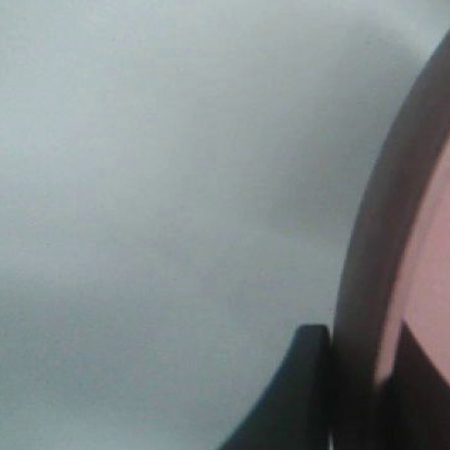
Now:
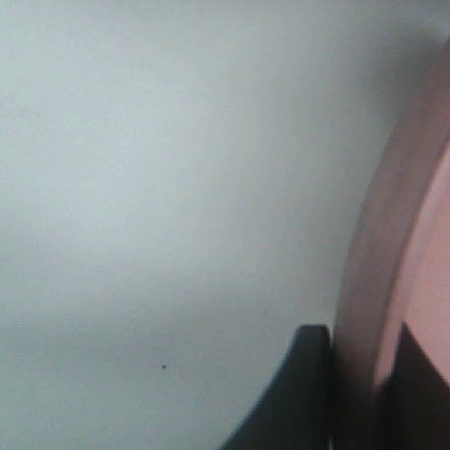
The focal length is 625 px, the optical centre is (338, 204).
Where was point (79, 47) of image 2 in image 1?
[396, 6]
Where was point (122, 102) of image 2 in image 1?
[410, 41]
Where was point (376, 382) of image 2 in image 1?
on the gripper
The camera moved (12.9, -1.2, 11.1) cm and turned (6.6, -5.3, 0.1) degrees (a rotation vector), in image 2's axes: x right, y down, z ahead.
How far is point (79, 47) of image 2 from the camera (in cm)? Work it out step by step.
Same point in image 1: (396, 6)
Lens distortion: small
Corrected for the turn = (396, 6) rotated by (-6.6, 5.3, -0.1) degrees = (452, 81)
Parallax in x = 452 - 79 = 373 px
Pixels from centre = 452 - 338 = 114 px
Depth = (focal length · move right - pixels from centre · move ahead) / parallax = (625 · 12.9 - 114 · 11.1) / 373 = (8062.5 - 1265.4) / 373 = 6797.1 / 373 = 18.2 cm
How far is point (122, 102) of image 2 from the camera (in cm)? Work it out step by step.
Same point in image 1: (410, 41)
Lens distortion: small
Corrected for the turn = (410, 41) rotated by (-6.6, 5.3, -0.1) degrees = (467, 114)
Parallax in x = 467 - 122 = 345 px
Pixels from centre = 467 - 338 = 129 px
Depth = (focal length · move right - pixels from centre · move ahead) / parallax = (625 · 12.9 - 129 · 11.1) / 345 = (8062.5 - 1431.9) / 345 = 6630.6 / 345 = 19.2 cm
